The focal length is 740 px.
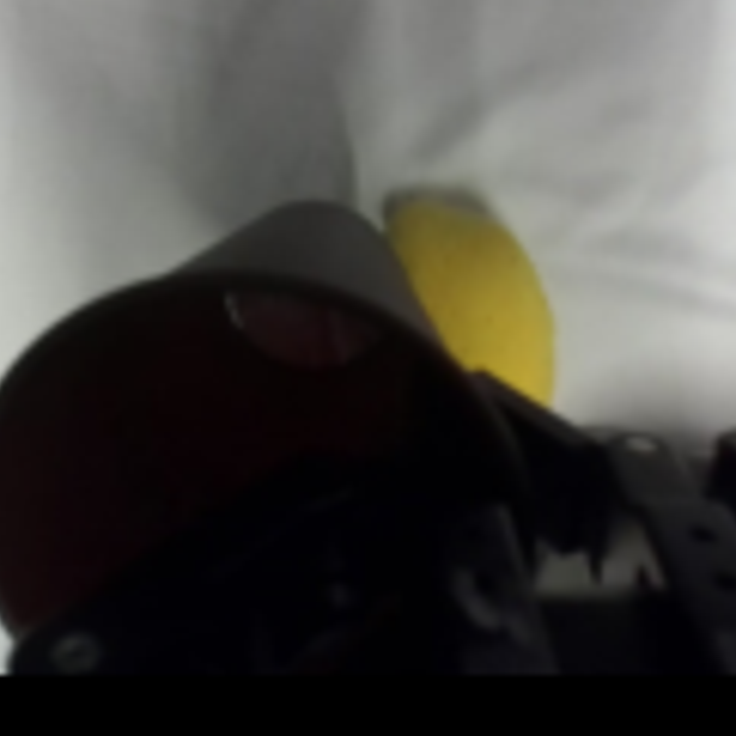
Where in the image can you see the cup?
(203, 434)

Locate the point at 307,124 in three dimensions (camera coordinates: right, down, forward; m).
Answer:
(-0.023, -0.090, 0.264)

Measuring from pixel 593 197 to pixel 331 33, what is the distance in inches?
4.80

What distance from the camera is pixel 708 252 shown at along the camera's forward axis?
311mm

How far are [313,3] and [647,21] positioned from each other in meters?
0.125

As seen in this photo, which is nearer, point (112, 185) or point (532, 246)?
point (112, 185)

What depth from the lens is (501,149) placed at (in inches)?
11.01

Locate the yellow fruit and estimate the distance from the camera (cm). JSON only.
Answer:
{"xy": [477, 295], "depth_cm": 26.2}

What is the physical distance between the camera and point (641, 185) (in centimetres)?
29.5

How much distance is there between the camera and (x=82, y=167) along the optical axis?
0.847ft

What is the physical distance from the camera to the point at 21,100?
0.246m

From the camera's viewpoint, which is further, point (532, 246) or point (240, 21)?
point (532, 246)

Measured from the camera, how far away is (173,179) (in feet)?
0.868

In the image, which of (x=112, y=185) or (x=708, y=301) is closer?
(x=112, y=185)

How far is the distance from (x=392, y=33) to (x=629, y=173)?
0.362 feet

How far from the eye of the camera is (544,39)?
0.872 feet

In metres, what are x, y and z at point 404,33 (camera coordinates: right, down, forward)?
(0.013, -0.121, 0.257)

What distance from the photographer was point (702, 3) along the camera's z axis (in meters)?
0.269

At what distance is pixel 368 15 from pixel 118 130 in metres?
0.099
